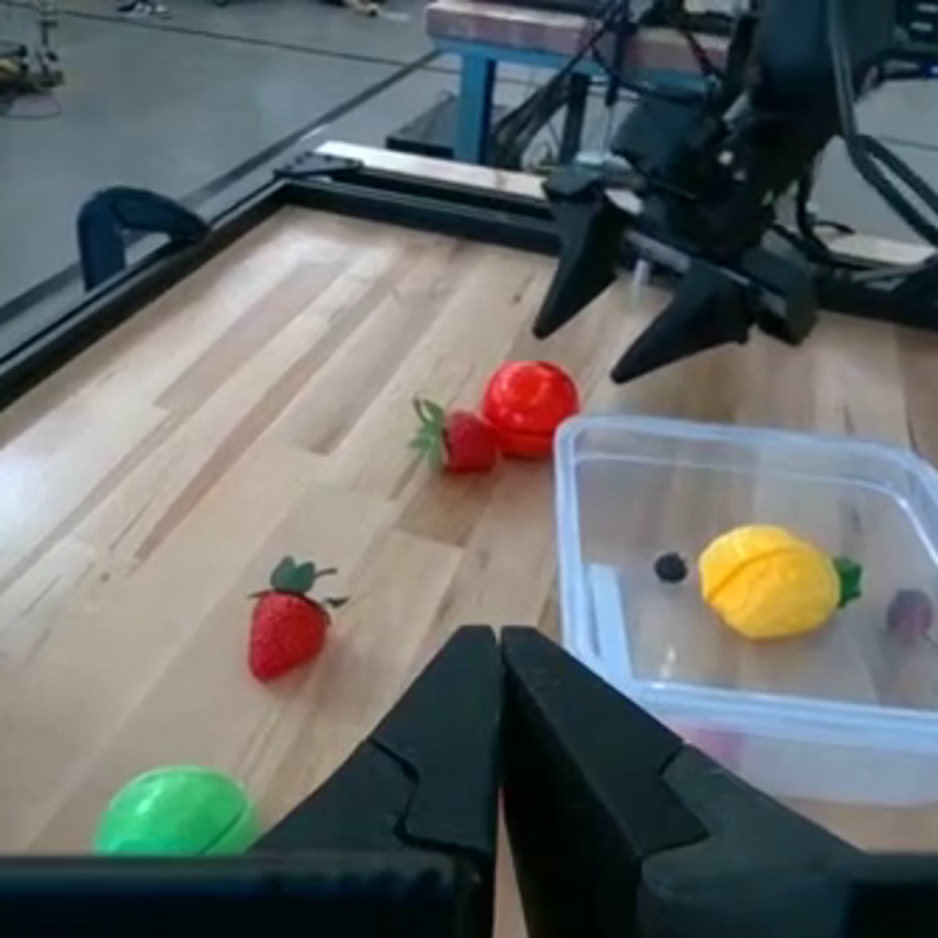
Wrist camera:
- Which way in the image would the strawberry @ x=288, y=632 need to slide to cover the yellow fruit @ x=776, y=587, left or right?
A. left
B. right
- B.
- Slicing the image top to bottom at a point between the strawberry @ x=288, y=632 and the yellow fruit @ x=776, y=587, would the strawberry @ x=288, y=632 be in the right or left half?
A. right
B. left
- B.
- If paint floods the photo upward from the bottom, does the red tomato @ x=530, y=392 stay clear of it longer than the strawberry @ x=288, y=632?
A. no
B. yes
- B.
